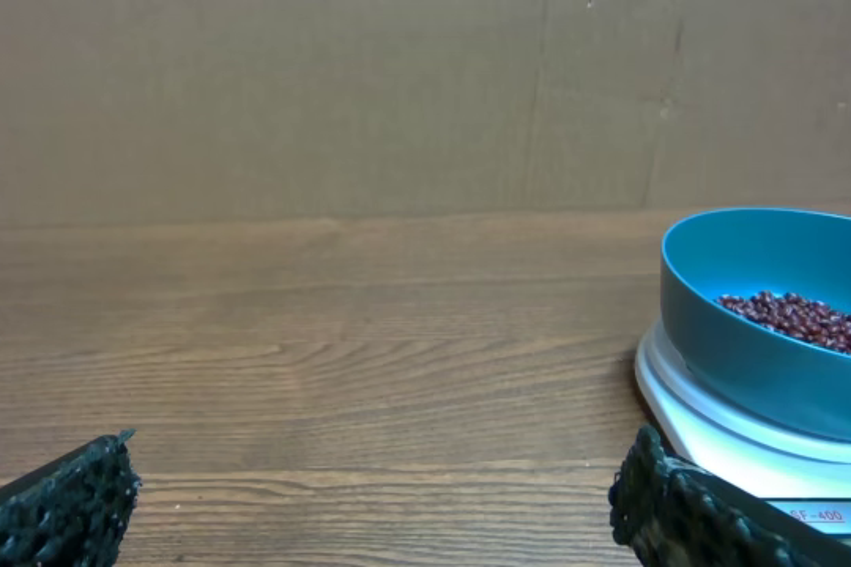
Q: How much does the wrist need to advance for the fingertips to be even with the blue bowl at (738,251)?
A. 46.5 cm
B. 25.4 cm
C. 85.0 cm
D. 13.9 cm
A: B.
Q: How much does the wrist need to advance for the fingertips to be even with the scale at (818,478)?
A. 11.4 cm
B. 17.6 cm
C. 27.1 cm
A: A.
Q: In the gripper's own coordinates, how far up or down is the scale at (818,478) from its approach axis?
A. up 12.5 cm
B. down 12.5 cm
A: B.
